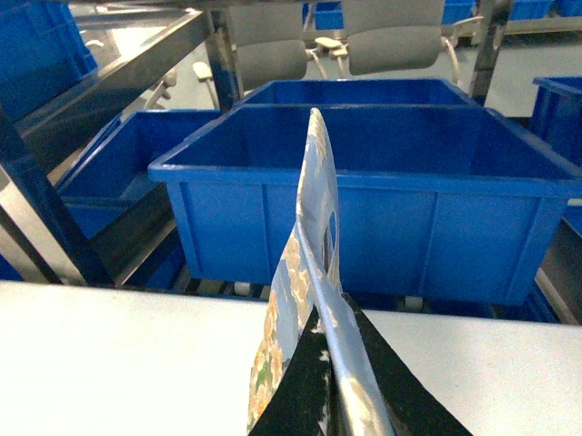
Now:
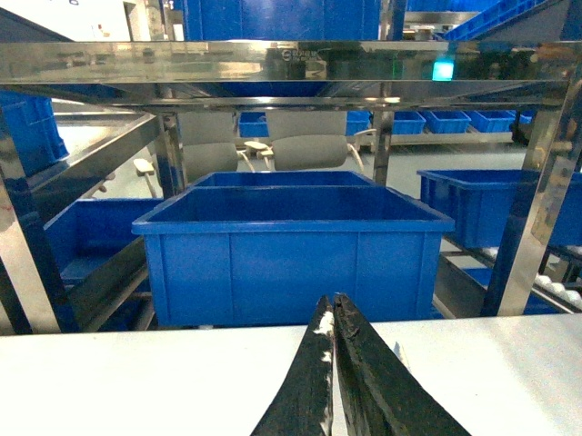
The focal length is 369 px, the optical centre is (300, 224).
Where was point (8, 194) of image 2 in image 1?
out of view
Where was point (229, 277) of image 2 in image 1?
[265, 235]
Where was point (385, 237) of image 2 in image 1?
[477, 200]
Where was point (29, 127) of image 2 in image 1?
[42, 37]
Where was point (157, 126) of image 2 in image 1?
[206, 25]
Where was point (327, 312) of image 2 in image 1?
on the gripper
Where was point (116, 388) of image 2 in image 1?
[126, 369]
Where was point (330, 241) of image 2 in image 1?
[397, 200]
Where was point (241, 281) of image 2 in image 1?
[280, 240]
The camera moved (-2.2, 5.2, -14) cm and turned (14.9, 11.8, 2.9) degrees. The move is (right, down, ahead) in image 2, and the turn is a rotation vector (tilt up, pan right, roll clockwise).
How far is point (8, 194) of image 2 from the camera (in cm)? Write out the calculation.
Same point in image 1: out of view, so can't triangulate
Estimated depth ≈ 41.8 cm
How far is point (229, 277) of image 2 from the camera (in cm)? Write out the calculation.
Same point in image 1: (265, 235)
Lens distortion: small
Without the rotation = (265, 235) rotated by (-14.9, -11.8, -2.9) degrees = (185, 341)
Disparity in y = 341 - 277 = 64 px
Pixels from centre = 341 - 224 = 117 px
Depth = (focal length · move down - pixels from centre · move ahead) / disparity = (369 · 5.2 - 117 · (-14)) / 64 = (1918.8 - (-1638)) / 64 = 3556.8 / 64 = 55.6 cm
